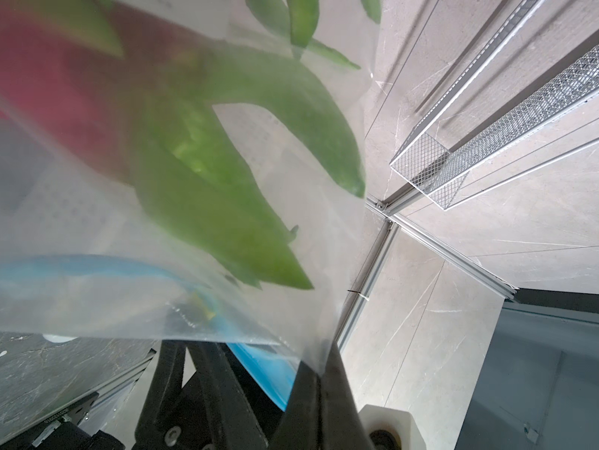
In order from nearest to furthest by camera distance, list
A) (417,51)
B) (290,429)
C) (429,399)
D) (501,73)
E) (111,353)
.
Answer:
(290,429) → (501,73) → (417,51) → (111,353) → (429,399)

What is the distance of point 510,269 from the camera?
739 millimetres

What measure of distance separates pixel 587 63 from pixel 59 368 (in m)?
0.787

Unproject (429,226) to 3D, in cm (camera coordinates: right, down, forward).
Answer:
(44.3, 0.4, 81.3)

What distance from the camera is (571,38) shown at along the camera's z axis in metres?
0.247

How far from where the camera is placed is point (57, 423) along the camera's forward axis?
0.482 m

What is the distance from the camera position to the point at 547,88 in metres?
0.271

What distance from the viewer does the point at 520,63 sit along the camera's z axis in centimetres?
29.5

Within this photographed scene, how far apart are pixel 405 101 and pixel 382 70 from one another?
0.232 ft

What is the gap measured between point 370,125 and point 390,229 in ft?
1.370

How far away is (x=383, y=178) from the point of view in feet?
2.428

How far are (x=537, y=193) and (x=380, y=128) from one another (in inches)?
13.04

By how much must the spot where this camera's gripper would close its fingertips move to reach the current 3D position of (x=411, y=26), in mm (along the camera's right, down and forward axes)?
(154, -315, 242)

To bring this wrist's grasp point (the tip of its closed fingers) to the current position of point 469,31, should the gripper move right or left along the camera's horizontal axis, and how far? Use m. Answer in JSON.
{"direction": "right", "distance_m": 0.215}

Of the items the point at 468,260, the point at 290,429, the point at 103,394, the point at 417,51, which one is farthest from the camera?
the point at 468,260

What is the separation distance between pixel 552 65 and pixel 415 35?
0.176 meters

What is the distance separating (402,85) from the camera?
0.429 meters

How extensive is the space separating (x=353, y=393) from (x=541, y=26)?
2.945 ft

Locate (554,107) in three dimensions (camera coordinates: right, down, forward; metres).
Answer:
(0.313, -0.135, 0.276)

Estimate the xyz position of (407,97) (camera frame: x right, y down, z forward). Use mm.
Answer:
(202, -223, 444)

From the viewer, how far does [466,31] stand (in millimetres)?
303

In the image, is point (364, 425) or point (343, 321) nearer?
point (364, 425)

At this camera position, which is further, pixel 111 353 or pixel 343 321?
pixel 343 321

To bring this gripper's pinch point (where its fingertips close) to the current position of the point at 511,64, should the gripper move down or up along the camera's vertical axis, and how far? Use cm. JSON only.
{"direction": "up", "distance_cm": 24.6}

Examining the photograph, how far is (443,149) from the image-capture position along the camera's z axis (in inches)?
17.68

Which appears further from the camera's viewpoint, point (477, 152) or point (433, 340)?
point (433, 340)

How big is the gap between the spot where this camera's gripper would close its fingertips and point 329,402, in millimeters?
29
